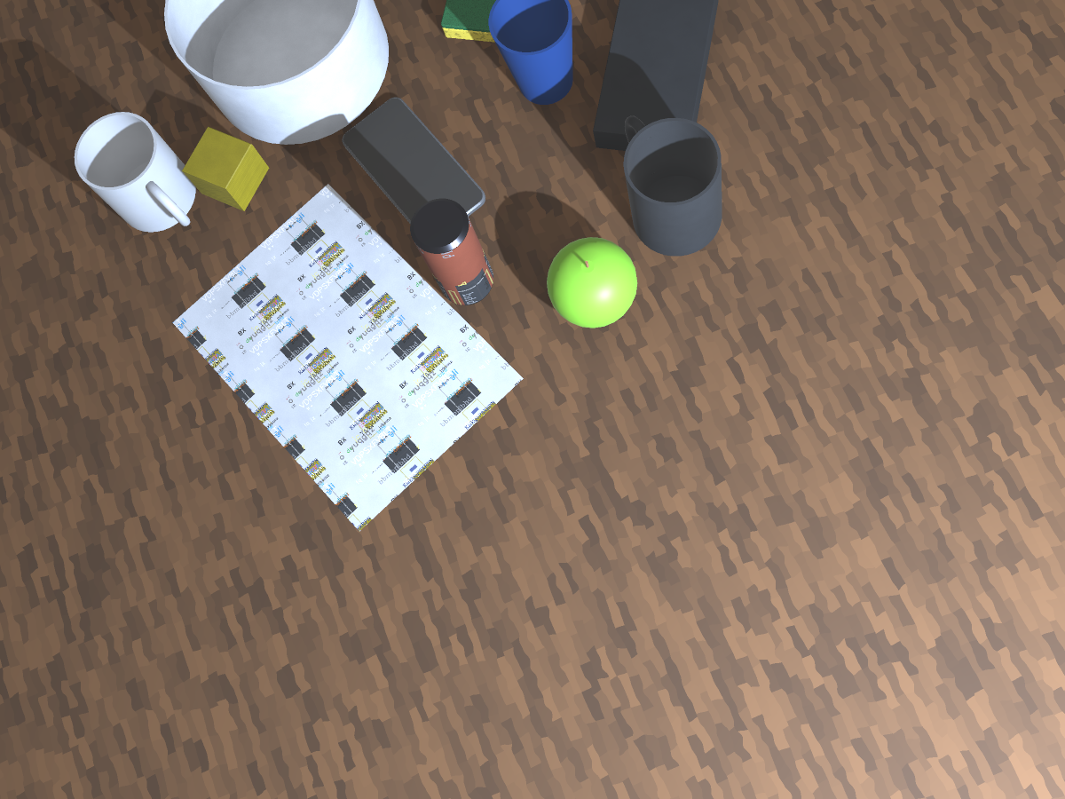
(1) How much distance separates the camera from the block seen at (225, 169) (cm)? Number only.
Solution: 129
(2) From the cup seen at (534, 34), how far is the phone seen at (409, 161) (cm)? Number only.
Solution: 18
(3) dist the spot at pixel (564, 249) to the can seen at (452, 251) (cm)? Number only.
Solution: 11
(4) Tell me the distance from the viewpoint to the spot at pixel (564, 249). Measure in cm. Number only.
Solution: 120
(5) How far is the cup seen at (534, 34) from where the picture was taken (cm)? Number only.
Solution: 129
